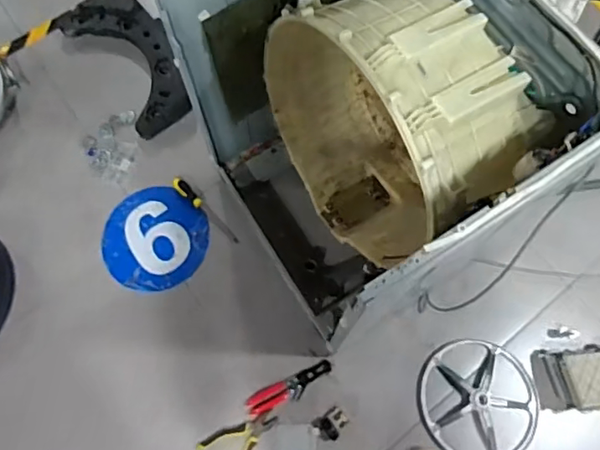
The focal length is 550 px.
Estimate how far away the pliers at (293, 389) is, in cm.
133.1
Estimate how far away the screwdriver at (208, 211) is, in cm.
151.6
